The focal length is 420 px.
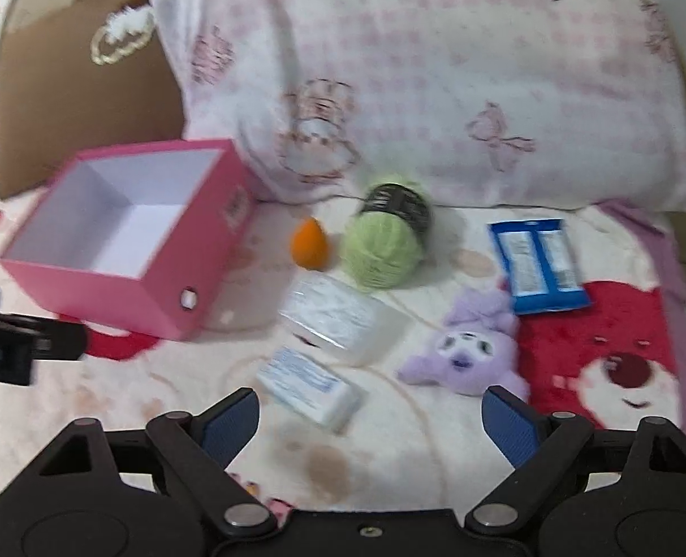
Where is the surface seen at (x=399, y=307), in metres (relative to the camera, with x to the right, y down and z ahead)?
(0.050, 0.025, 0.368)

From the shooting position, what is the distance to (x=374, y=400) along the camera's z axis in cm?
31.9

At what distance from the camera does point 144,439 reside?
7.9 centimetres

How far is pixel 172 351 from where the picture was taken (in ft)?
1.231

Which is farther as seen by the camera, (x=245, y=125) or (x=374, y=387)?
(x=245, y=125)

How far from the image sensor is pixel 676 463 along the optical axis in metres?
0.058

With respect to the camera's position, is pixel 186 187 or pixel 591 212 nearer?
pixel 591 212

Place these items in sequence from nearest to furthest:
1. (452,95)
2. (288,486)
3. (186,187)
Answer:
(288,486) → (452,95) → (186,187)

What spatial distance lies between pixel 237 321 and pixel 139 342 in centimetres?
10.7

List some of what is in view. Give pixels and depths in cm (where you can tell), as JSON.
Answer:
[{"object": "blue wrapper", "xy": [540, 264], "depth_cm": 35.0}, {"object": "white-blue packet", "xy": [309, 388], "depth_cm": 32.8}, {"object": "purple plush", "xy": [464, 351], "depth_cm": 29.9}, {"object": "orange sponge", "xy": [309, 242], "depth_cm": 39.7}, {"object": "pink pillow", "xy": [430, 60], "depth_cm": 36.9}, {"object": "clear plastic case", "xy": [343, 317]}]

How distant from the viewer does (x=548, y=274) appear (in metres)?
0.342

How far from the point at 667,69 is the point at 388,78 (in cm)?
28.9

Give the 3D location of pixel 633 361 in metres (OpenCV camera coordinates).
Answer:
(0.241, 0.068, 0.287)

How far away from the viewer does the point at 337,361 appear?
346 mm

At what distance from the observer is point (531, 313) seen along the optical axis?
0.333m

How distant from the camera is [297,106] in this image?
42.3 cm

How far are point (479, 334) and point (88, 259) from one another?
1.584 feet

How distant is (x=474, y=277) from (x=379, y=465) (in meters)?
0.189
